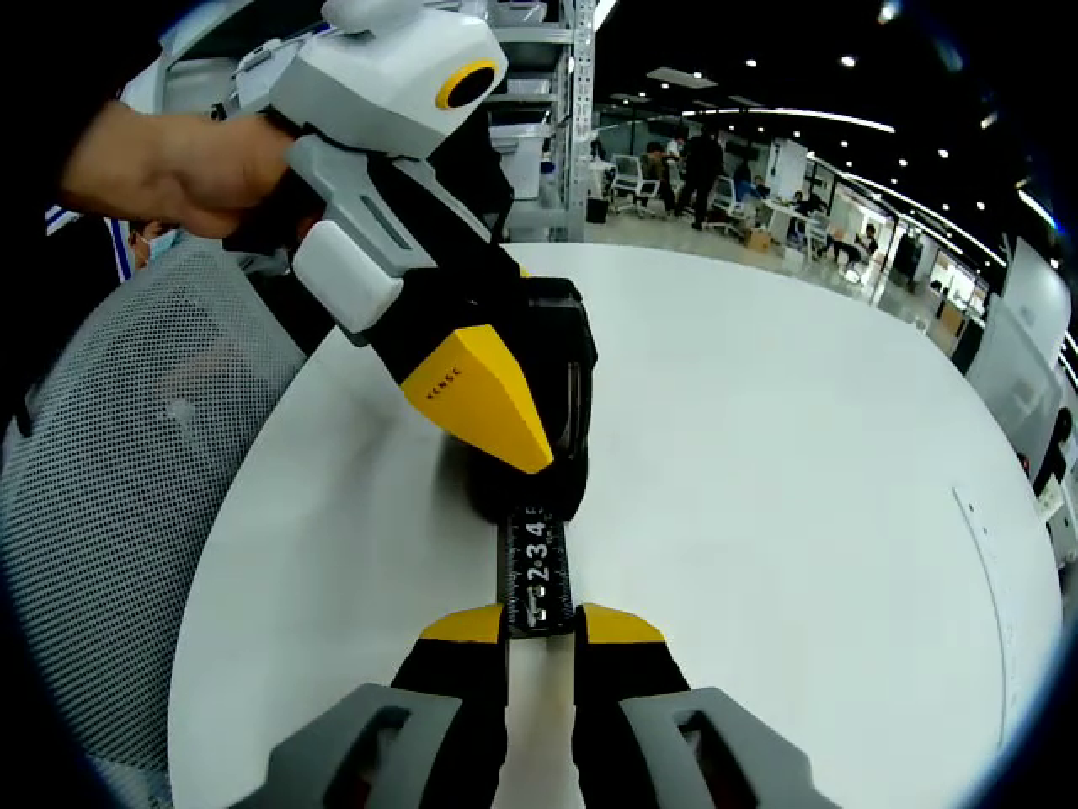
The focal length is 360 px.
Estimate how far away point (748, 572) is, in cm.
13.6
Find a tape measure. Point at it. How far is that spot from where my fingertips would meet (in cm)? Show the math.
Where the fingertips would meet: pixel (555, 591), depth: about 12.5 cm
Tape measure: pixel (536, 563), depth: about 12.3 cm
Forward = object depth - fingertip depth = 12.3 - 12.5 = -0.2 cm
Right of the fingertips: about -0.7 cm
Down from the fingertips: about -1.3 cm
Distance = sqrt(forward^2 + right^2 + down^2) = sqrt((-0.2)^2 + (-0.7)^2 + (-1.3)^2) = 1.5 cm
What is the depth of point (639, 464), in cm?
17.9
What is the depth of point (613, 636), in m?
0.08
